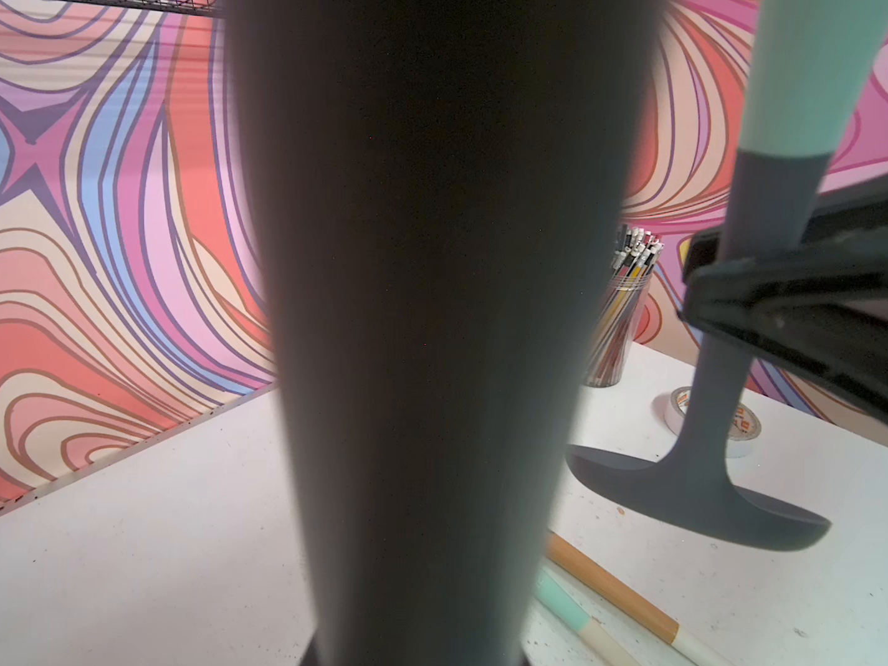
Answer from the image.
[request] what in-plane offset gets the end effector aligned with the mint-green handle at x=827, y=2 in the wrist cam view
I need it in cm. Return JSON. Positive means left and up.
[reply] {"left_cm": -6.9, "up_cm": 10.2}
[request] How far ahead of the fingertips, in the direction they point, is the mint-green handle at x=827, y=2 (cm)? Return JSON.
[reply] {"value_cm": 2.2}
